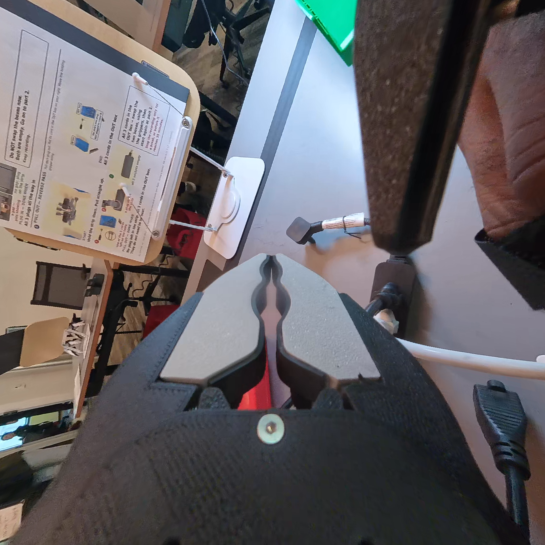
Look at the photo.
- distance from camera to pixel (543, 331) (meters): 0.187
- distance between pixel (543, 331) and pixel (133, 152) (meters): 0.547
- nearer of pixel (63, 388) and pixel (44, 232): pixel (44, 232)
